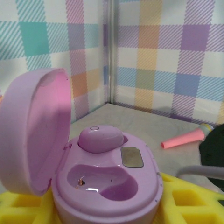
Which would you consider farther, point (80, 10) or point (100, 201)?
point (80, 10)

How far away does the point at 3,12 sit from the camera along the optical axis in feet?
1.387

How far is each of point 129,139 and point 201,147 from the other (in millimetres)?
120

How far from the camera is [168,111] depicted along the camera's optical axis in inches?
32.09

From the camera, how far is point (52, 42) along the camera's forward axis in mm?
564

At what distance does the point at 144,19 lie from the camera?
0.732 metres

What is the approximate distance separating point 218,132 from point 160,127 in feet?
1.640

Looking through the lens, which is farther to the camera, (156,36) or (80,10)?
(156,36)

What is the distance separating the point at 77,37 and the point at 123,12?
252 mm

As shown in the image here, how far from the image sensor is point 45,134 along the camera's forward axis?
0.080 m

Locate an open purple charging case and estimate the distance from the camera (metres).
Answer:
[109, 177], 0.069 metres

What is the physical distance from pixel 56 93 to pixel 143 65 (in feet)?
2.481

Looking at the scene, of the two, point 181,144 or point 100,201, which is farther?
point 181,144

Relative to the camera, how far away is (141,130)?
2.102 feet

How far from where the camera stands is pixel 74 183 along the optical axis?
6.5 cm

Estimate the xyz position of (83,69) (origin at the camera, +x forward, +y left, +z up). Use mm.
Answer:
(721, 113, 169)

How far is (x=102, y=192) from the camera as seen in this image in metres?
0.063

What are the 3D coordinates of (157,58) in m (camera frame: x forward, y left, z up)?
(0.762, -0.187, 0.221)
